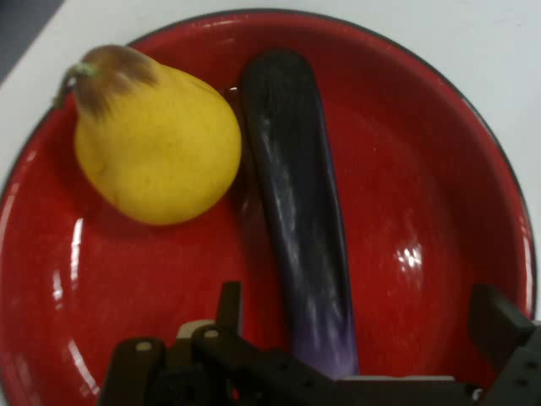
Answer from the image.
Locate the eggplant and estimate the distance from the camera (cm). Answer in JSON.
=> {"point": [295, 195], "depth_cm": 23.8}
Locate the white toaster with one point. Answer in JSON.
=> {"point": null}
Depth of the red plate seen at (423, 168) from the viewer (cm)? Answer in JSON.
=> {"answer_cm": 26.2}
